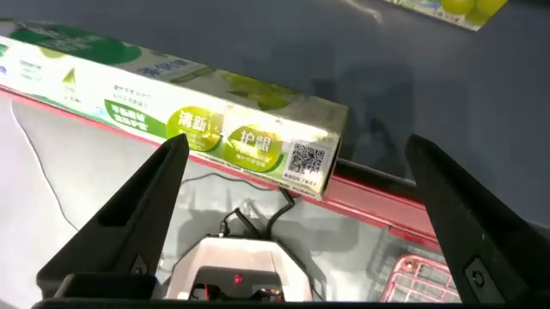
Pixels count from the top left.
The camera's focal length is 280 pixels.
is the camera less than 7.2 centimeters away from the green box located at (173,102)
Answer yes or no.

no

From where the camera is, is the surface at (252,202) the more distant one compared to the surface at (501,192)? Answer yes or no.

yes

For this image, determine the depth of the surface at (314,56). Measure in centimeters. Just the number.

20

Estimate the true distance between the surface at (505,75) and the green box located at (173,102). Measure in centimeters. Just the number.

20

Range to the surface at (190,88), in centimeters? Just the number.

15

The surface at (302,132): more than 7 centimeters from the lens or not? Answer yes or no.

yes

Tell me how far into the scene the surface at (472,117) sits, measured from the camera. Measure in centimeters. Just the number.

17

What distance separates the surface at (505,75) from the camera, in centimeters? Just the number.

18

